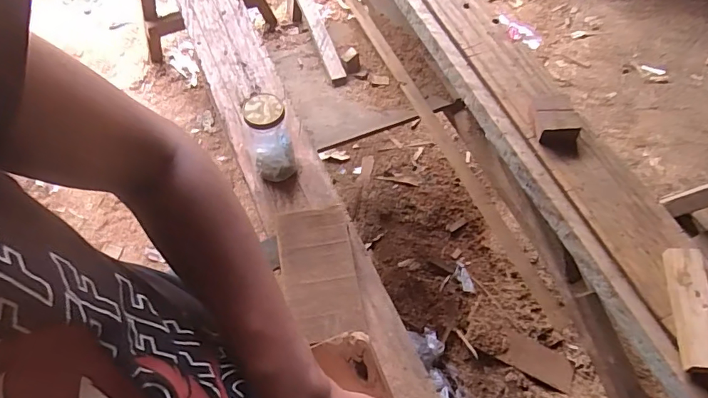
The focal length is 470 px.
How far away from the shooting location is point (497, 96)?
0.925 metres

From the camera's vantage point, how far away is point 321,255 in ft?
2.434

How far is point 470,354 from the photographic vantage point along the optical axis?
1318mm

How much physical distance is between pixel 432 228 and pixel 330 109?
0.544m

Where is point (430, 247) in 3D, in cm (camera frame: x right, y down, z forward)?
(24.2, 15.5, 149.4)

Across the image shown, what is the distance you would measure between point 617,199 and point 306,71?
33.42 inches

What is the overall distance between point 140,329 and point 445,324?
1160mm

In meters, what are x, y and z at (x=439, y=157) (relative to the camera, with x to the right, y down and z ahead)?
(0.297, -0.143, 1.635)

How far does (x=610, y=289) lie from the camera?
29.00 inches

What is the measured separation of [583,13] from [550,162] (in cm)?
133.7

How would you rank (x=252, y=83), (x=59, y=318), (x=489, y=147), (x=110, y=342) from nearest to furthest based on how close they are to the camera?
(x=59, y=318)
(x=110, y=342)
(x=252, y=83)
(x=489, y=147)

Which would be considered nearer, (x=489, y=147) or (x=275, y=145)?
(x=275, y=145)

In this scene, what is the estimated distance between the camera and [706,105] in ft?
5.295

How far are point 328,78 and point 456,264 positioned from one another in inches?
26.88

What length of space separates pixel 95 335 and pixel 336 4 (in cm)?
193.3

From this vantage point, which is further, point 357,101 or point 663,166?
point 663,166

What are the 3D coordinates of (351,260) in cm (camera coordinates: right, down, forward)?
(-0.5, 9.8, 74.5)

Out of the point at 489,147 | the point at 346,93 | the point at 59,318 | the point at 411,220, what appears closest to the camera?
the point at 59,318

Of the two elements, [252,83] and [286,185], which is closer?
[286,185]

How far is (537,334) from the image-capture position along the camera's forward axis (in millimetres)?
1353

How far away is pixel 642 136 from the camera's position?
5.269 feet

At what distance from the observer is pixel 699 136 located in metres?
1.577

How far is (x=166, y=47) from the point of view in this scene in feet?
5.975
